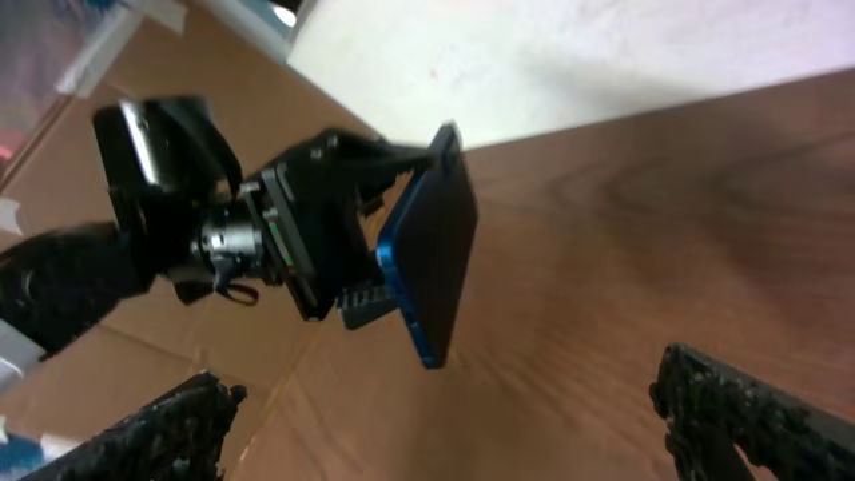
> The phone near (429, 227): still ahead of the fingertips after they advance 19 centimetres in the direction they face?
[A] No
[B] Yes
A
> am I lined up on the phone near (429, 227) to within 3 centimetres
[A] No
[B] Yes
B
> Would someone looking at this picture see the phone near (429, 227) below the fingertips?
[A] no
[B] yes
A
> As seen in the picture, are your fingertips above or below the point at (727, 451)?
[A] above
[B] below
A
